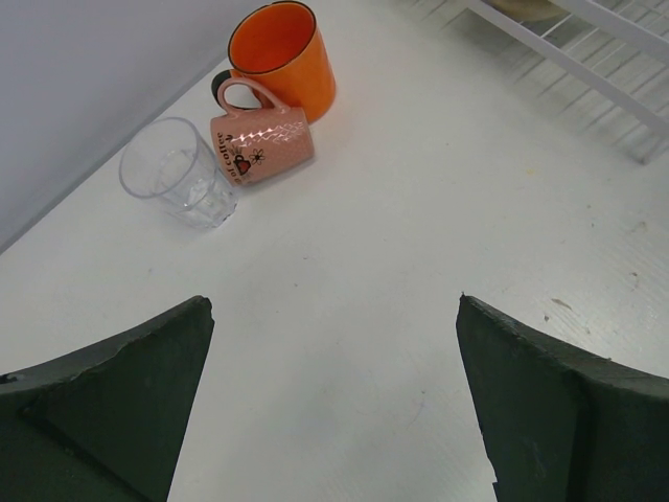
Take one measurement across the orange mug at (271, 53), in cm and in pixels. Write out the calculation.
Actual size ≈ 10.0 cm
Edges: (229, 43), (331, 68)
Apparent size = sqrt((331 - 229)^2 + (68 - 43)^2) = 105 px
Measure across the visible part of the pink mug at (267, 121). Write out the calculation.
Actual size ≈ 8.8 cm
Edges: (213, 140), (302, 110)
Apparent size = sqrt((302 - 213)^2 + (140 - 110)^2) = 94 px
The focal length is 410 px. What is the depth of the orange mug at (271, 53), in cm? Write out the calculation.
Distance from the camera = focal length * actual size / apparent size = 410 * 10.0 / 105 = 39.0 cm
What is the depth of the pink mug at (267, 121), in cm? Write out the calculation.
Distance from the camera = focal length * actual size / apparent size = 410 * 8.8 / 94 = 38.4 cm
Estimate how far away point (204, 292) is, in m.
0.41
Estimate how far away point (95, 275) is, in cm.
45.3
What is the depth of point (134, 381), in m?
0.09
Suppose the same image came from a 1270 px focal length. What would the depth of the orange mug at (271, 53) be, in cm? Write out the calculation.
Distance from the camera = focal length * actual size / apparent size = 1270 * 10.0 / 105 = 121.0 cm
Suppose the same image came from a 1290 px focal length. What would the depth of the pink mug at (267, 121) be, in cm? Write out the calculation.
Distance from the camera = focal length * actual size / apparent size = 1290 * 8.8 / 94 = 120.8 cm
